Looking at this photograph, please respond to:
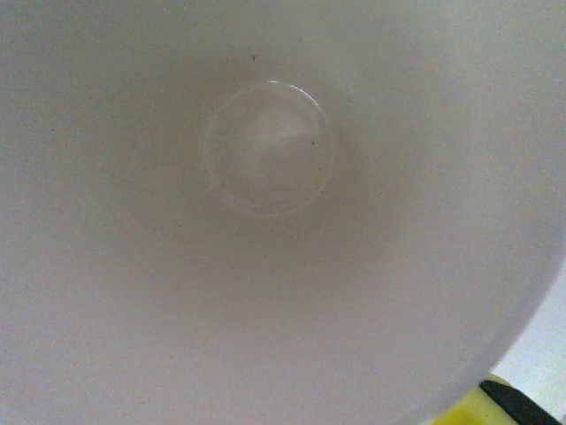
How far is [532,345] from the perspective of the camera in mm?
140

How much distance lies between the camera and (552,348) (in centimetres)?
13.9

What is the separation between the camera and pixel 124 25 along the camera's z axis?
0.130 metres
